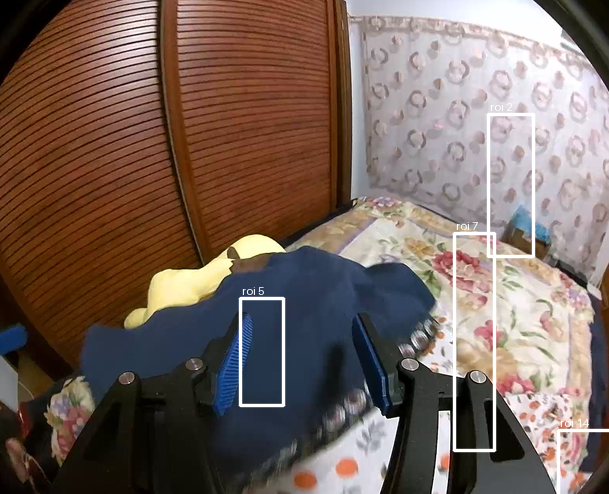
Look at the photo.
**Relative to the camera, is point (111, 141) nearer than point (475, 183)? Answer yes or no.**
Yes.

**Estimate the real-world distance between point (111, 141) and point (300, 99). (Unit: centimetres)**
71

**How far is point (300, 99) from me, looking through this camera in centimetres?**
85

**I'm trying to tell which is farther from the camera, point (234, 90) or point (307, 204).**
point (307, 204)

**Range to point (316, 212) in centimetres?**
120

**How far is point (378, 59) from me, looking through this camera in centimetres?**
109

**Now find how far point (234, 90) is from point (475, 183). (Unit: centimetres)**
127

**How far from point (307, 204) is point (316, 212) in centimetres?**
10

